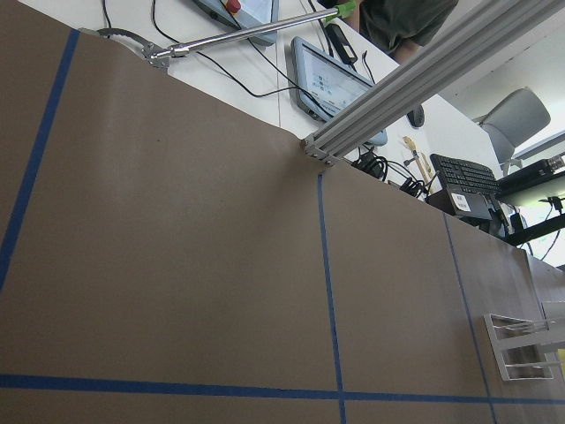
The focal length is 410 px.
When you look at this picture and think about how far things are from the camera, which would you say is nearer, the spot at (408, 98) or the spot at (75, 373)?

spot at (75, 373)

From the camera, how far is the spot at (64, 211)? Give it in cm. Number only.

40.2

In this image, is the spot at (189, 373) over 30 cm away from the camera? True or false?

true

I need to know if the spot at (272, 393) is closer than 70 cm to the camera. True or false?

true

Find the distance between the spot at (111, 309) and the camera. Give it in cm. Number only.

39.3

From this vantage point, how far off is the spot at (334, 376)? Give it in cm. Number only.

53.6

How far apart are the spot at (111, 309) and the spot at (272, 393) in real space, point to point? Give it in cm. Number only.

20.4

